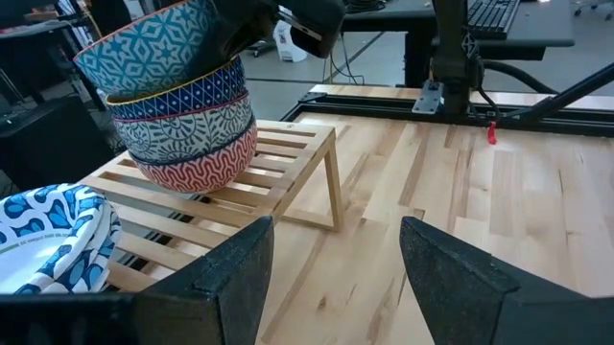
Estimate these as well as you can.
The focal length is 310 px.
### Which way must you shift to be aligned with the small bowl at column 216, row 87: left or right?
left

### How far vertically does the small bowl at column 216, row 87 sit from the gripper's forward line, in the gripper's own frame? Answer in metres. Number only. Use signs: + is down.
-0.038

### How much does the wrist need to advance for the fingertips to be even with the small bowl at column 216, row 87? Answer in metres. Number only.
0.151

